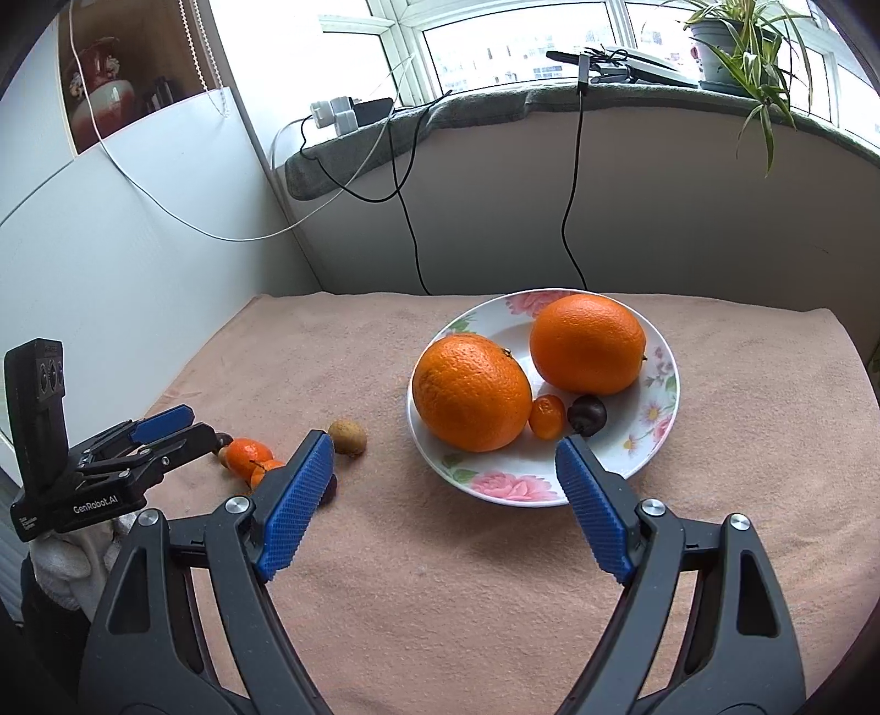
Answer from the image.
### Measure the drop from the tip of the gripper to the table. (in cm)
The drop is 8.2 centimetres.

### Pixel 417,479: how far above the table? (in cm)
Its height is 0.0 centimetres.

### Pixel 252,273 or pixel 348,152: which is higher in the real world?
It's pixel 348,152.

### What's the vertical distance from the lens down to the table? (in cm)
The camera is at 19.1 centimetres.

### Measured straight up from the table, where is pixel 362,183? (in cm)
It's 10.8 centimetres up.

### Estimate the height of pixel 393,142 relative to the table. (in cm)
It's 15.7 centimetres up.

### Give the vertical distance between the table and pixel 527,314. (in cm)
Its height is 2.1 centimetres.

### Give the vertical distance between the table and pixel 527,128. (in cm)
It's 14.1 centimetres up.

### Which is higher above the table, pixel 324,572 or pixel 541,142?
Pixel 541,142 is higher.

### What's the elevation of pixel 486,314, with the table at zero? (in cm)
Its height is 2.7 centimetres.

